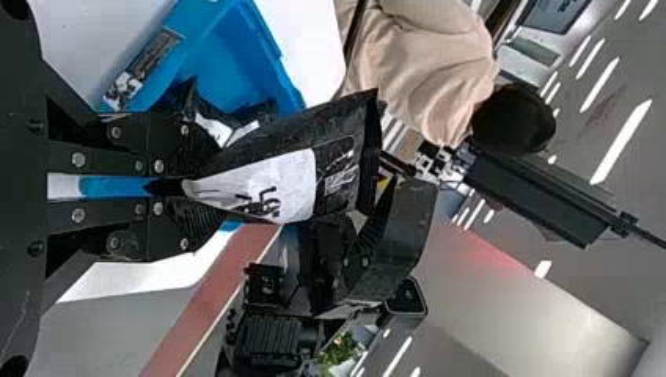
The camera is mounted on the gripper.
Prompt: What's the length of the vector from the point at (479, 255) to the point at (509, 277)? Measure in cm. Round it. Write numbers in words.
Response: thirty centimetres

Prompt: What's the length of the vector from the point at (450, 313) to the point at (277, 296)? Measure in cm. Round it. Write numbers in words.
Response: two hundred seventy centimetres

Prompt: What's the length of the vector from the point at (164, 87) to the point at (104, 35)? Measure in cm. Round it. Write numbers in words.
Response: seven centimetres

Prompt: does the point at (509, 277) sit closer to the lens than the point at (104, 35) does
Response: nope

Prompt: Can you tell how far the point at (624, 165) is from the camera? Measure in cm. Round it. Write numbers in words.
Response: three hundred ninety-two centimetres

